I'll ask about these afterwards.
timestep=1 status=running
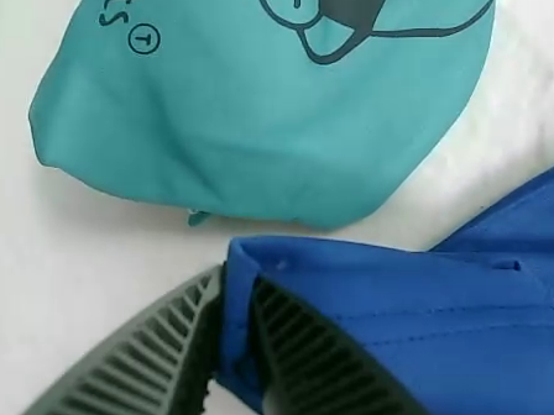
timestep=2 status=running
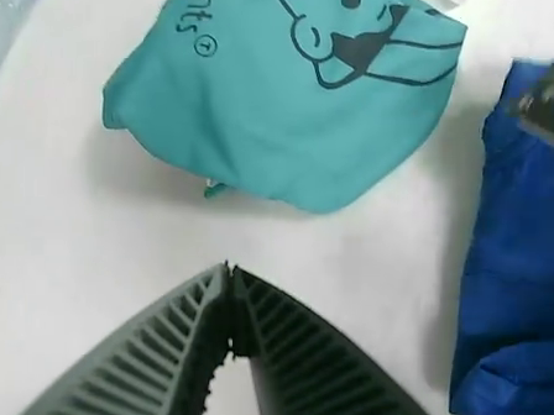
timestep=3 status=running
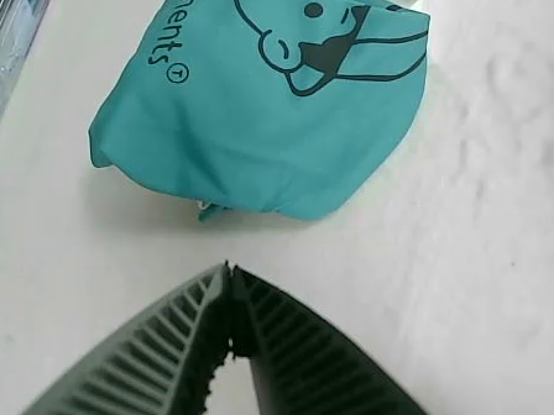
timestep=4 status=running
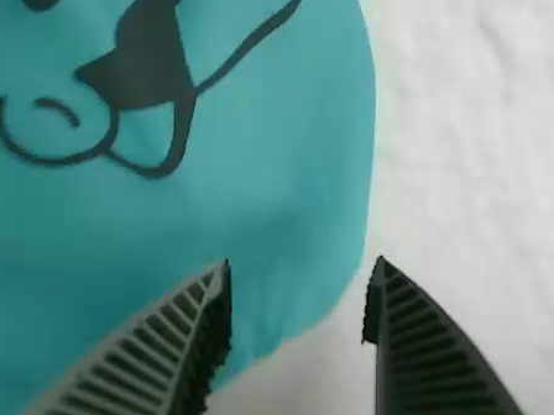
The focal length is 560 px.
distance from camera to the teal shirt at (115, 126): 13.3 cm
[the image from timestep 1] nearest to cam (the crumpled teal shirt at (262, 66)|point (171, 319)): point (171, 319)
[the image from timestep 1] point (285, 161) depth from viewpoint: 21.6 cm
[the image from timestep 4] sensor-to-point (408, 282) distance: 12.1 cm
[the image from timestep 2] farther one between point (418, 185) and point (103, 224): point (103, 224)
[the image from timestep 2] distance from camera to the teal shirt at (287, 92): 28.7 cm
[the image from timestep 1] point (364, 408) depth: 8.9 cm
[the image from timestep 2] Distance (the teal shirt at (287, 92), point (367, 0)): 6.8 cm
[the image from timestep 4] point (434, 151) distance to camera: 15.4 cm
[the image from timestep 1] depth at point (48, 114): 21.1 cm
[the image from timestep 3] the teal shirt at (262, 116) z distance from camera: 29.2 cm
